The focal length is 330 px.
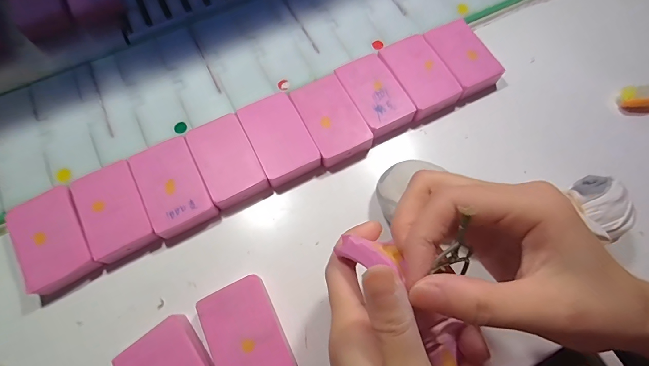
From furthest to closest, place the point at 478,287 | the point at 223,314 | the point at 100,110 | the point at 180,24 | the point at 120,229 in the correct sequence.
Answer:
1. the point at 180,24
2. the point at 100,110
3. the point at 120,229
4. the point at 223,314
5. the point at 478,287

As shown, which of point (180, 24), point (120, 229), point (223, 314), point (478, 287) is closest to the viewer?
point (478, 287)

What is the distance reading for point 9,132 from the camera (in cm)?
28.0

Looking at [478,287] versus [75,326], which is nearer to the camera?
[478,287]

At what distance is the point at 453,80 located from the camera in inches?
11.18

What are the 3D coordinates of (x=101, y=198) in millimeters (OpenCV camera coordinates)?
(-163, 12, 244)

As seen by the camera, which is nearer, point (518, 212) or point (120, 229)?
point (518, 212)

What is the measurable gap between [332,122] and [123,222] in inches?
6.75

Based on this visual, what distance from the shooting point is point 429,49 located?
293mm

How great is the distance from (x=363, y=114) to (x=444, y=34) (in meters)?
0.11

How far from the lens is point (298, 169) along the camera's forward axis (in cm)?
25.8

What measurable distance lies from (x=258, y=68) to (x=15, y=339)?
0.27m

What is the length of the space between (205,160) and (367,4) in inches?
8.53

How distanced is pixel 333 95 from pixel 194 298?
0.618 feet

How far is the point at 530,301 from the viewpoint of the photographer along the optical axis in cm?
12.6

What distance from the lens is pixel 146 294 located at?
0.784ft

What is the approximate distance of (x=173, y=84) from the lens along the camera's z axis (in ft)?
0.96

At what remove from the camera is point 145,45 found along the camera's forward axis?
0.31m

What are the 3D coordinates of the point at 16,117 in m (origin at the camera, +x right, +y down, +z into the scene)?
(-0.263, -0.056, 0.284)

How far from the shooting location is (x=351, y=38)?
1.024 feet

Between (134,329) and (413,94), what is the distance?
0.900 ft

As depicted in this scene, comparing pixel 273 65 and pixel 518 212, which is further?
pixel 273 65

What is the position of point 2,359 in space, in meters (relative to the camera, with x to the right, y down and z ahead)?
(-0.217, 0.119, 0.225)
